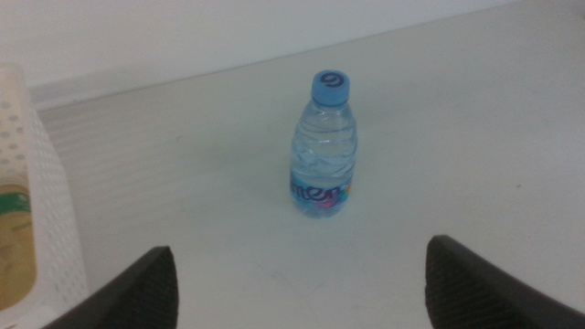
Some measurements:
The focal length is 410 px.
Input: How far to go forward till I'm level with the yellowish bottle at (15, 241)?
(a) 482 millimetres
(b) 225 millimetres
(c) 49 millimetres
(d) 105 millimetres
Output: b
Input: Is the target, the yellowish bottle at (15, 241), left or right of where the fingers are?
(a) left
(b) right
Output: a
